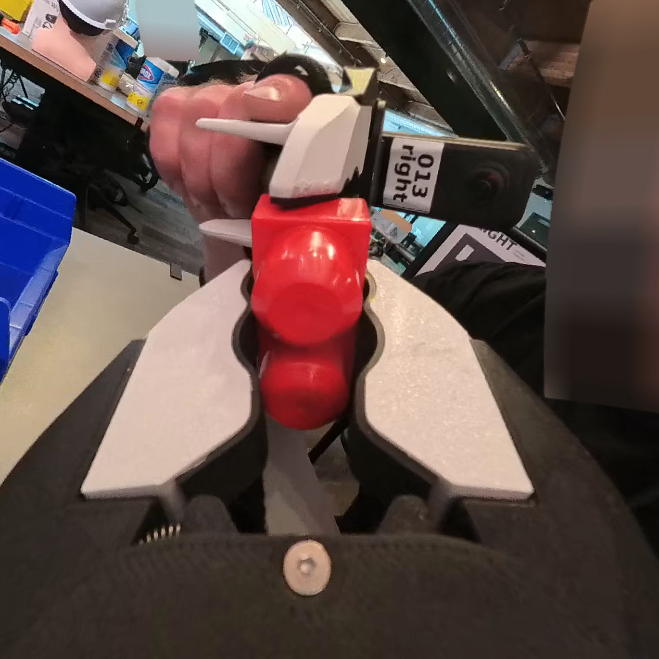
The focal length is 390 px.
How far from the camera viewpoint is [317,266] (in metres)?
0.09

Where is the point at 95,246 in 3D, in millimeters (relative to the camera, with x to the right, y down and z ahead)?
(-332, -120, 524)

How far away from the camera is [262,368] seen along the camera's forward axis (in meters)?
0.11

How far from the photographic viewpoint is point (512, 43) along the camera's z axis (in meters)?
3.94

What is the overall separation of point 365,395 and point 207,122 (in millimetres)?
108

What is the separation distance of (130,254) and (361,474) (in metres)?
0.60

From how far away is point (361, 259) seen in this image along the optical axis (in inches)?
4.05

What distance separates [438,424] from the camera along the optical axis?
7.5 cm

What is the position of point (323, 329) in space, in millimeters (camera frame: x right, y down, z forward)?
(-2, -1, 94)

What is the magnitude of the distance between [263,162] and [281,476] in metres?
0.34

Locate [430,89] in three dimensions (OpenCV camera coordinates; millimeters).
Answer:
(1187, -2860, 4426)

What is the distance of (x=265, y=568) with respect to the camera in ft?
0.17

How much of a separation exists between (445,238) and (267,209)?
828 millimetres

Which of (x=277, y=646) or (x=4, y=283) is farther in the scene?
(x=4, y=283)

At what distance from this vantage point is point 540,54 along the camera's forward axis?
151.04 inches

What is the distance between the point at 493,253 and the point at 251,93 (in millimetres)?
793

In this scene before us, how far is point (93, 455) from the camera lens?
0.07 meters

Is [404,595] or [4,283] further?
[4,283]

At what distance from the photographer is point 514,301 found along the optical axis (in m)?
0.40

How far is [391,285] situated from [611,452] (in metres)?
0.29
